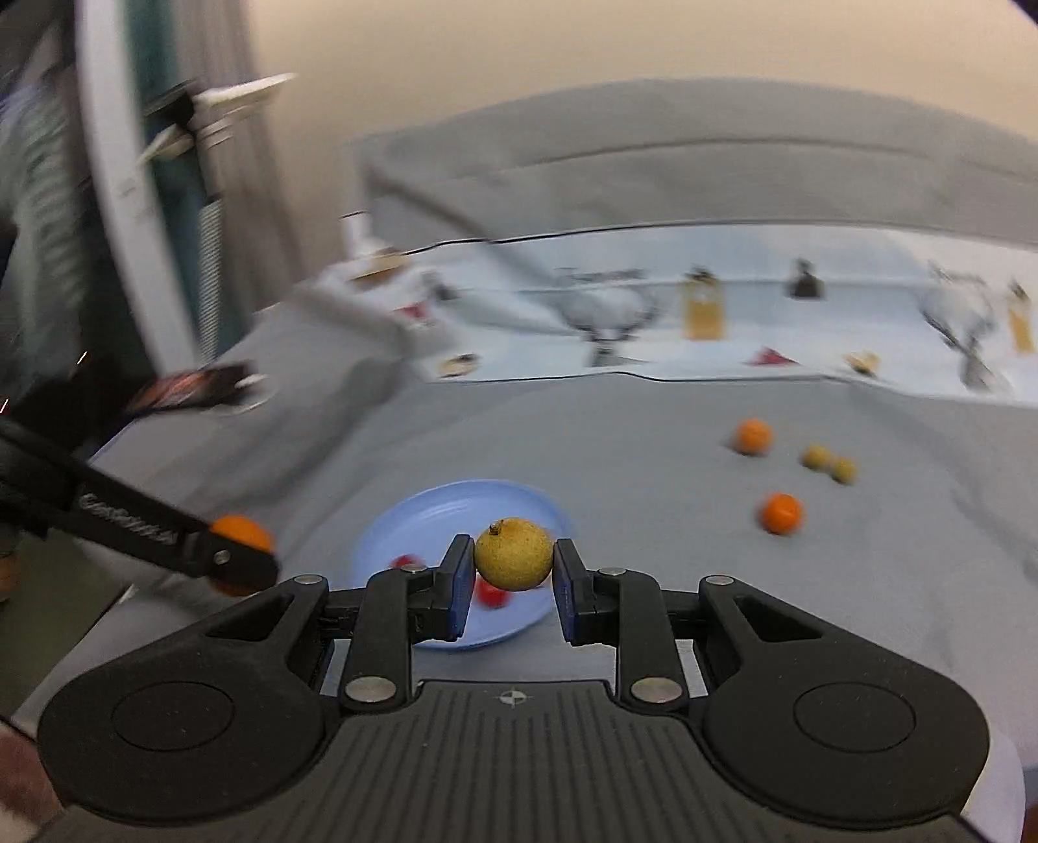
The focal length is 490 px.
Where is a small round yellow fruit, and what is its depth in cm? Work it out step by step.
Position in the image: (513, 548)
Endpoints: (474, 554), (551, 554)
Apparent span = 551 - 474 = 77 px
Real span ≈ 2.1 cm
Distance = focal length × real span / apparent span = 490 × 2.1 / 77 = 13.4 cm
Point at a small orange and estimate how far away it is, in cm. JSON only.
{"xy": [780, 513], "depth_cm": 37.7}
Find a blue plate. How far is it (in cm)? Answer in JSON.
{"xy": [420, 528], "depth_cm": 45.5}
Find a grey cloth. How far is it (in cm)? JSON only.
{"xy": [654, 150], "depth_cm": 60.6}
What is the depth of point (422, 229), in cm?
75.8
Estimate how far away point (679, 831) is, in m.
0.033
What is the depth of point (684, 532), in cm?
40.9
